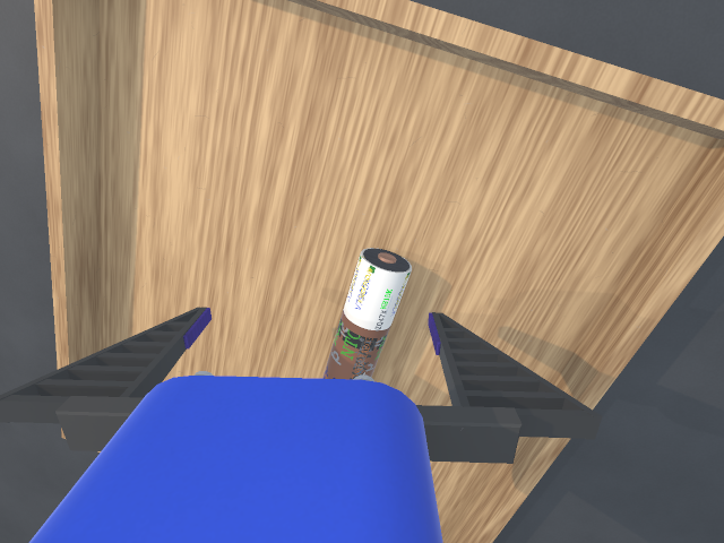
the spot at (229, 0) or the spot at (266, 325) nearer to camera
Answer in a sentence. Out of the spot at (229, 0) and the spot at (266, 325), closest to the camera is the spot at (229, 0).
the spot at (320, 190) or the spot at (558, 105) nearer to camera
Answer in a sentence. Out of the spot at (320, 190) and the spot at (558, 105), closest to the camera is the spot at (558, 105).
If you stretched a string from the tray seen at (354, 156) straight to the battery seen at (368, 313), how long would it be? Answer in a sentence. The estimated distance from the battery seen at (368, 313) to the tray seen at (354, 156) is 0.061 meters.
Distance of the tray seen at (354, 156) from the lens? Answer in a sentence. The tray seen at (354, 156) has a depth from the camera of 0.147 meters.
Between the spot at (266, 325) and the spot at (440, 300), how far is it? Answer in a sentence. Measured point to point, the spot at (440, 300) and the spot at (266, 325) are 0.083 meters apart.
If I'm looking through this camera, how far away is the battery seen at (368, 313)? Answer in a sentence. The battery seen at (368, 313) appears at a camera distance of 0.148 meters.
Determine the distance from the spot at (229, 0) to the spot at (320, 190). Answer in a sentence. The 3D distance between the spot at (229, 0) and the spot at (320, 190) comes to 0.072 meters.
